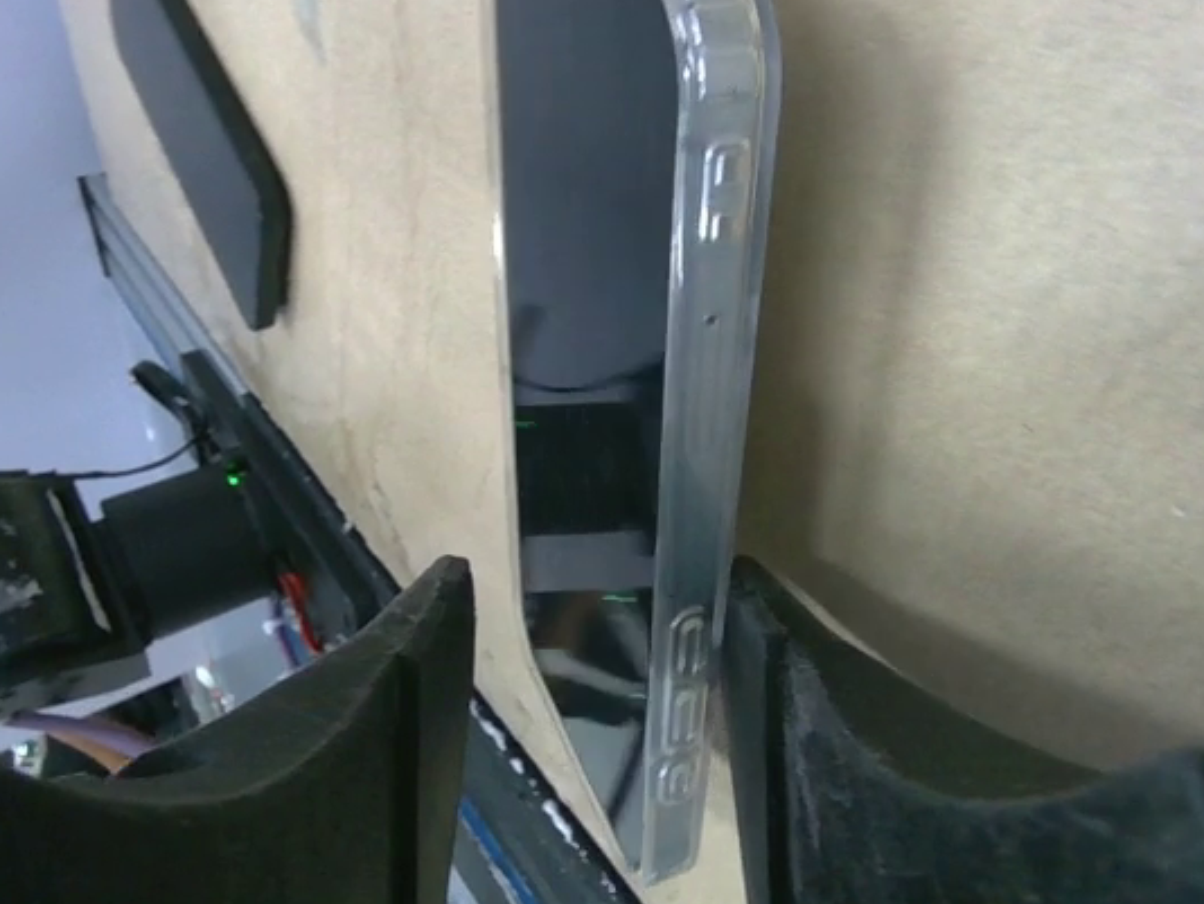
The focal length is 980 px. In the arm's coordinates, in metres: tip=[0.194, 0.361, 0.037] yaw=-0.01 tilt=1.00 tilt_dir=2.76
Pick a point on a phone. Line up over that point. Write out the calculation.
Phone: pixel (632, 14)
Going straight down, the gripper lands at: (606, 571)
Error right in the image ≈ 0.001 m
Error up in the image ≈ 0.078 m
Image right, in the arm's axes = (cos(yaw), sin(yaw)) = (cos(-0.01), sin(-0.01)) = (1.000, -0.010)
Image up, in the arm's axes = (-sin(yaw), cos(yaw)) = (0.010, 1.000)
Move = error right × image right + error up × image up = 0.001 × (1.000, -0.010) + 0.078 × (0.010, 1.000) = (0.002, 0.078) m
Goal = tip + move = (0.194, 0.361) + (0.002, 0.078) = (0.196, 0.439) m
Distance to move = √(0.002² + 0.078²) = 0.078 m
Lined up before moving (within 0.02 m)? 0.078 ≥ 0.02, so no
